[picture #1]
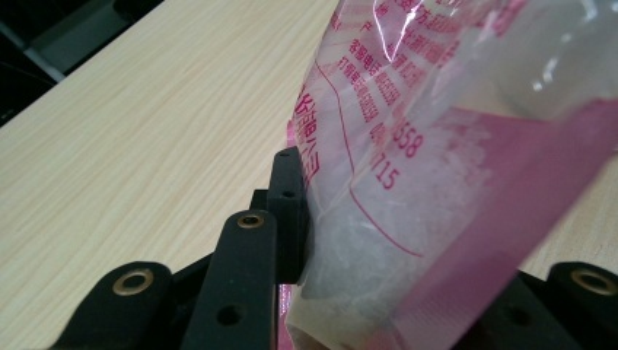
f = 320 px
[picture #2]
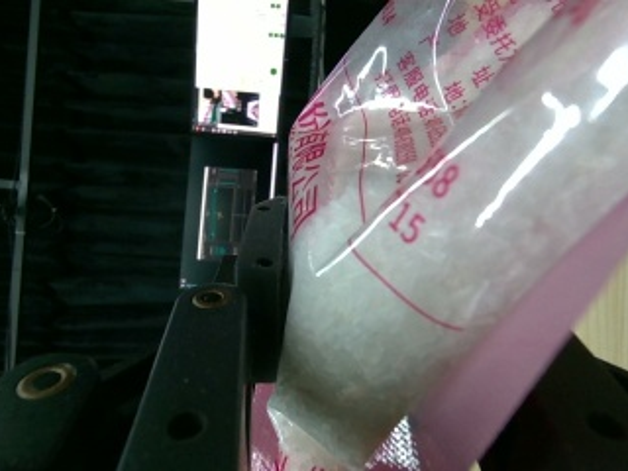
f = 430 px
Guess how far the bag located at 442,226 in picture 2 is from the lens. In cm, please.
It's about 6.4 cm away.
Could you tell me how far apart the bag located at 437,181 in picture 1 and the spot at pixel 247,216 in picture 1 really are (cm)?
Estimated: 4.7 cm.
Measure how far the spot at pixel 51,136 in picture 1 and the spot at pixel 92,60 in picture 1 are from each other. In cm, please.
roughly 12.3 cm
